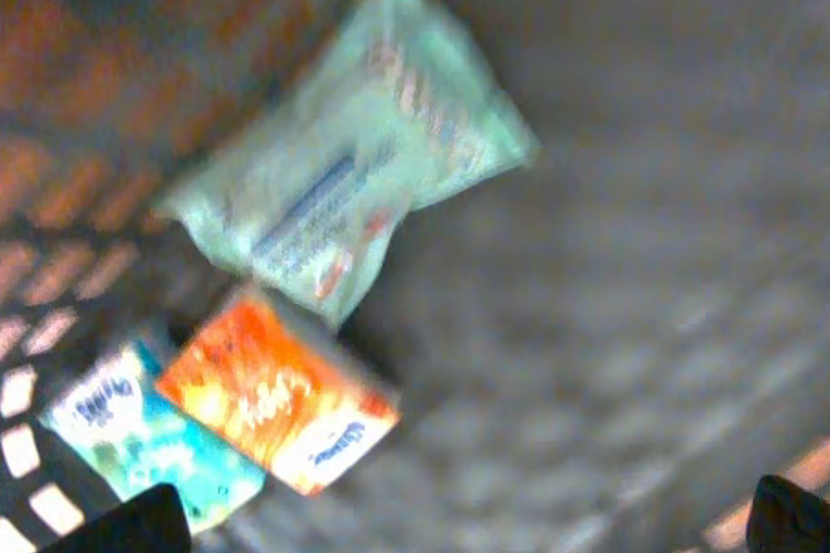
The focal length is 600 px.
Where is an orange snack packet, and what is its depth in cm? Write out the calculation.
Location: (297, 412)
Edge pixels: (197, 333), (356, 459)
Size in the image = √((356 - 197)² + (459 - 333)²) = 203 px
Physical size ≈ 7.5 cm
Depth = focal length · physical size / size in the image = 600 · 7.5 / 203 = 22.2 cm
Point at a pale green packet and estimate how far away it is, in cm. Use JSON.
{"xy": [394, 127], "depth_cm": 18.9}
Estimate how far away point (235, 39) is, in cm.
16.3
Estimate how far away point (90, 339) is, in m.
0.24
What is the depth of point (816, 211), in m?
0.23
